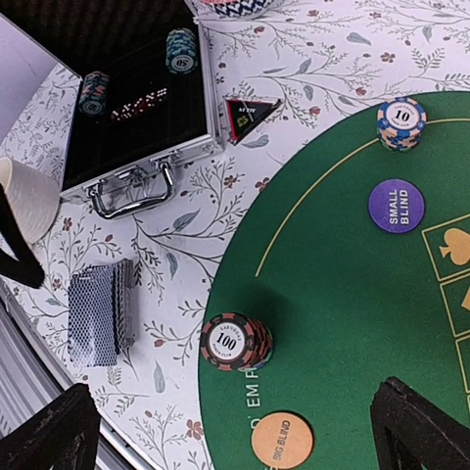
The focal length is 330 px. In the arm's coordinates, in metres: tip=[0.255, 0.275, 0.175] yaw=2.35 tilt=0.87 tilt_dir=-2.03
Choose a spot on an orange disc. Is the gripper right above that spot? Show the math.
Orange disc: at (282, 440)
Going straight down, the gripper lands at: (312, 370)
Error right in the image ~ -0.024 m
Error up in the image ~ -0.055 m
Image right, in the arm's axes = (cos(yaw), sin(yaw)) = (cos(2.35), sin(2.35)) = (-0.703, 0.711)
Image up, in the arm's axes = (-sin(yaw), cos(yaw)) = (-0.711, -0.703)
Move = error right * image right + error up * image up = -0.024 * (-0.703, 0.711) + (-0.055) * (-0.711, -0.703) = (0.056, 0.022) m
Goal = tip + move = (0.255, 0.275) + (0.056, 0.022) = (0.311, 0.297) m
Distance to move = sqrt(0.056**2 + 0.022**2) = 0.060 m
Lined up (within 0.02 m)? 0.060 >= 0.02, so no
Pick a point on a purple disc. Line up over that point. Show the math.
Purple disc: at (396, 201)
Going straight down, the gripper lands at: (312, 370)
Error right in the image ~ 0.083 m
Error up in the image ~ 0.125 m
Image right, in the arm's axes = (cos(yaw), sin(yaw)) = (cos(2.35), sin(2.35)) = (-0.703, 0.711)
Image up, in the arm's axes = (-sin(yaw), cos(yaw)) = (-0.711, -0.703)
Move = error right * image right + error up * image up = 0.083 * (-0.703, 0.711) + 0.125 * (-0.711, -0.703) = (-0.147, -0.029) m
Goal = tip + move = (0.255, 0.275) + (-0.147, -0.029) = (0.108, 0.246) m
Distance to move = sqrt((-0.147)**2 + (-0.029)**2) = 0.150 m
Lined up before moving (within 0.02 m)? 0.150 >= 0.02, so no
